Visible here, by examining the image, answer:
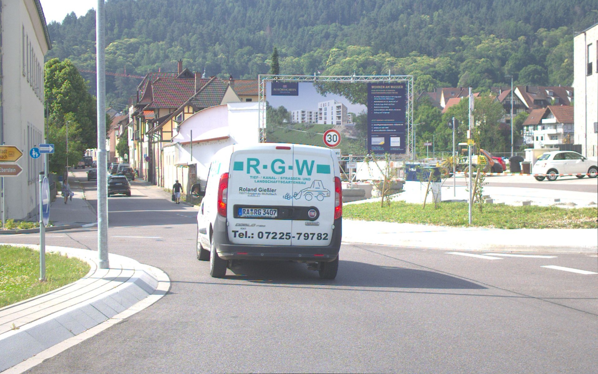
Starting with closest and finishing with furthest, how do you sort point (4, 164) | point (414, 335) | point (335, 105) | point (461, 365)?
1. point (461, 365)
2. point (414, 335)
3. point (4, 164)
4. point (335, 105)

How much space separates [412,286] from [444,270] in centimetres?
299

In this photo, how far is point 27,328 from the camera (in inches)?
347

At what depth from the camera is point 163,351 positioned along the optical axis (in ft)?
28.5

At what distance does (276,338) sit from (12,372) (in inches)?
101

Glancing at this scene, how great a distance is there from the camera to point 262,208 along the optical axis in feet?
45.1

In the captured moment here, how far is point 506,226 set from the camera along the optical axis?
24.8m

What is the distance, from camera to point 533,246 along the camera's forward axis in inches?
790

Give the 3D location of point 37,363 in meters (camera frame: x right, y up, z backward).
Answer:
(-1.97, -1.36, -8.10)

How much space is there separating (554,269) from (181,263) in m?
5.94

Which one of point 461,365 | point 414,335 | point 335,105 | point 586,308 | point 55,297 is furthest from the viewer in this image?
point 335,105

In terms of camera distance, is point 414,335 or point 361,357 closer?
point 361,357

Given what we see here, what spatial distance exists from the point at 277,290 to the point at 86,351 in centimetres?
495

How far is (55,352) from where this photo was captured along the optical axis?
861 centimetres

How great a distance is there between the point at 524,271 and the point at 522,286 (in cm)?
203

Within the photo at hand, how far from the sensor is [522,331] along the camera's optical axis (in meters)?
10.3

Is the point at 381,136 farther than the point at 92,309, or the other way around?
the point at 381,136

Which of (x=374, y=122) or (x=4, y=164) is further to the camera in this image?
(x=374, y=122)

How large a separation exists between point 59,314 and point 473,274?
26.8ft

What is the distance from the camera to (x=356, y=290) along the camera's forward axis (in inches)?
536

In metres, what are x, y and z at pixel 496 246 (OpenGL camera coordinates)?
(3.83, -1.20, -20.50)

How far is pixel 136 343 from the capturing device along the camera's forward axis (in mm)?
8956

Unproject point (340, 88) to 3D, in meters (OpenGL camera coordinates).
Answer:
(1.82, 3.94, -44.96)
